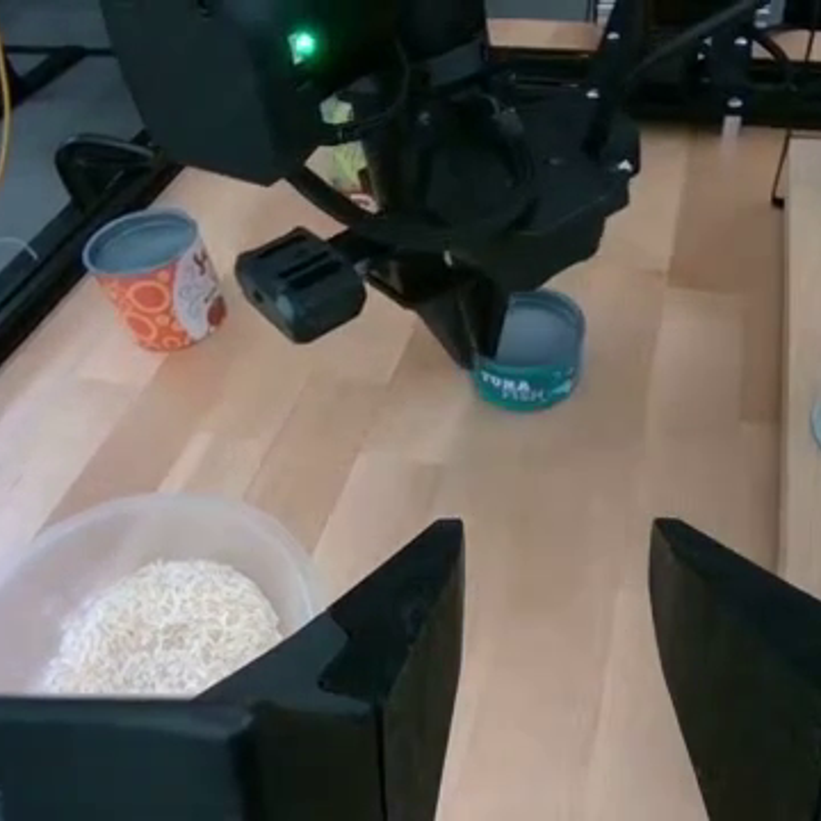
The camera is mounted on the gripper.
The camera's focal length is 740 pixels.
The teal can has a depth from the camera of 38 cm.
